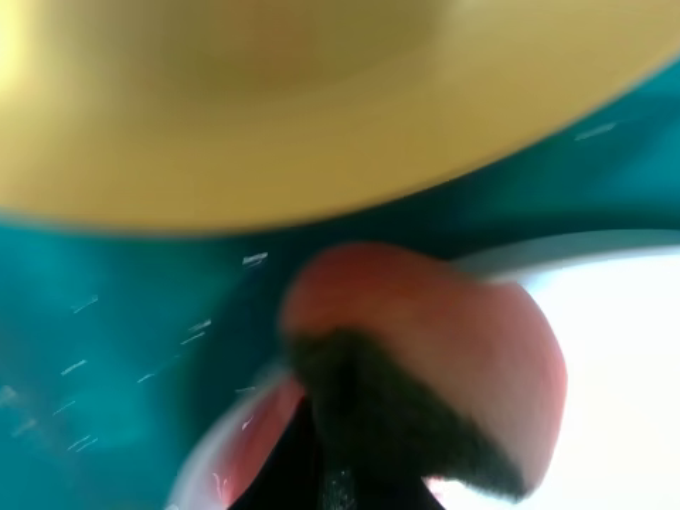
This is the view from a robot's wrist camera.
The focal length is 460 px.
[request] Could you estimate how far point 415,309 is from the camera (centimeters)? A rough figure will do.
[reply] approximately 9 centimeters
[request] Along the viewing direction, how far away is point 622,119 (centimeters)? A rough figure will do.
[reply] approximately 8 centimeters
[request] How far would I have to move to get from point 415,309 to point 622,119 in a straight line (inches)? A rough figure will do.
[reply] approximately 2 inches
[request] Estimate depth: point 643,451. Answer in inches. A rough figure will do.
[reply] approximately 5 inches
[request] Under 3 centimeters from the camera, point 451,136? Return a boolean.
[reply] false
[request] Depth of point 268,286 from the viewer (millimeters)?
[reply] approximately 98 millimeters
